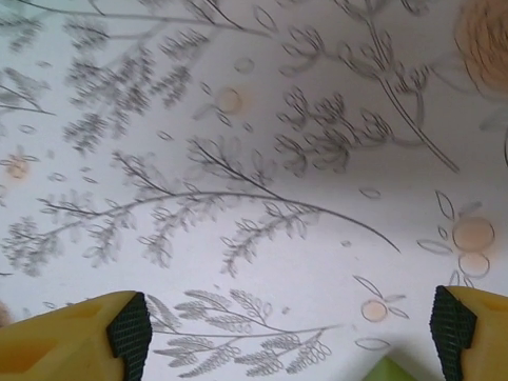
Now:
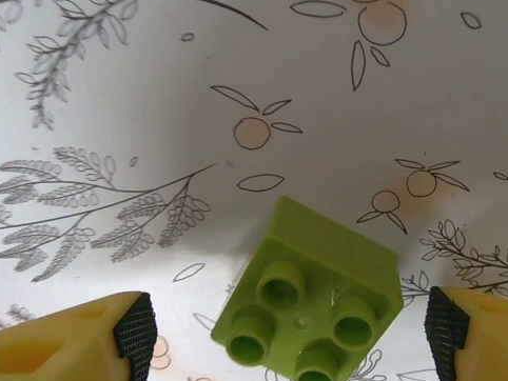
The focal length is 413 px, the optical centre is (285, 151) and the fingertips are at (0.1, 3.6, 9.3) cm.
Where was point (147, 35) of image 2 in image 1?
[319, 236]
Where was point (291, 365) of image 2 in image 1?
out of view
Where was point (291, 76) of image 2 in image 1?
[408, 282]
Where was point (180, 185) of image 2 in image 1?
[314, 333]
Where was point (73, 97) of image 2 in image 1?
[256, 261]
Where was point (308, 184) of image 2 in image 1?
[406, 352]
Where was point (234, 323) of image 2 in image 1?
out of view
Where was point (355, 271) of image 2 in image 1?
out of view
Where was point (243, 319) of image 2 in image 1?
out of view
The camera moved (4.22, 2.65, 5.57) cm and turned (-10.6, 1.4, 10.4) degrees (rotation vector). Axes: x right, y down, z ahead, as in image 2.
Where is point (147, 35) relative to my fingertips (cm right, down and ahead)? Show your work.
Match in image 1: (319, 236)
Lens distortion: small
With the camera's turn undone = (319, 236) rotated by (10.6, -1.4, -10.4) degrees = (316, 152)
Disparity in x = 316 - 147 = 169 px
Pixels from centre = 316 - 285 = 31 px
Depth = (focal length · move right - pixels from centre · move ahead) / disparity = (413 · 4.22 - 31 · 5.57) / 169 = (1742.86 - 172.67) / 169 = 1570.19 / 169 = 9.3 cm
Right of the camera = (x - centre x) · depth / focal length = (147 - 285) · 9.3 / 413 = -3.1 cm
Down from the camera = (y - centre y) · depth / focal length = (35 - 151) · 9.3 / 413 = -2.6 cm
From the fingertips = (right, down, depth) - fingertips = (-3.1, -2.6, 9.3) - (0.1, 3.6, 9.3) = (-3.2, -6.2, 0.0) cm
Would closing now pinch that exact spot? no
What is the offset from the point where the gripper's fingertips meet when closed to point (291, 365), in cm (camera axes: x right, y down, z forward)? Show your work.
Match in image 1: out of view, so can't triangulate
Depth ≈ 9.3 cm
Right of the camera = (x - centre x) · depth / focal length = (291 - 285) · 9.3 / 413 = 0.1 cm
Down from the camera = (y - centre y) · depth / focal length = (365 - 151) · 9.3 / 413 = 4.8 cm
From the fingertips = (right, down, depth) - fingertips = (0.1, 4.8, 9.3) - (0.1, 3.6, 9.3) = (0.0, 1.2, 0.0) cm
Would closing now pinch that exact spot? maybe
